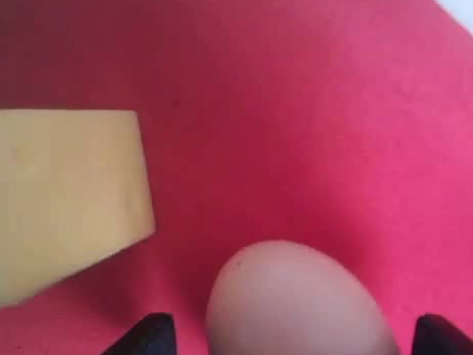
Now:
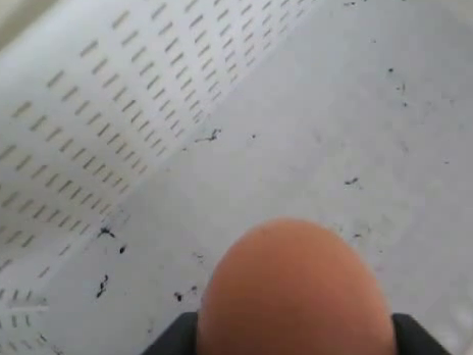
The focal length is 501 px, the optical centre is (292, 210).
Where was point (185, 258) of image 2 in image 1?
out of view
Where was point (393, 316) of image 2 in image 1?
on the gripper
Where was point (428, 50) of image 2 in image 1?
out of view
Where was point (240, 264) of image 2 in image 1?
moved
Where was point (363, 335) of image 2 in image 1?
moved
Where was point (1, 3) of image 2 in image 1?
out of view
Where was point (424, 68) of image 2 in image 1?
out of view
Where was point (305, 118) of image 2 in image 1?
out of view
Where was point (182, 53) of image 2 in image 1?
out of view
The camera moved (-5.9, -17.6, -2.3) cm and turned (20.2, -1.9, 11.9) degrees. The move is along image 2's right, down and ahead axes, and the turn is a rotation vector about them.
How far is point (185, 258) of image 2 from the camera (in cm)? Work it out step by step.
In image 1: out of view, so can't triangulate
Estimated depth ≈ 18.0 cm
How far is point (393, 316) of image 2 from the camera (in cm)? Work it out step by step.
In image 1: it moves with the camera, so can't triangulate
Estimated depth ≈ 11.5 cm
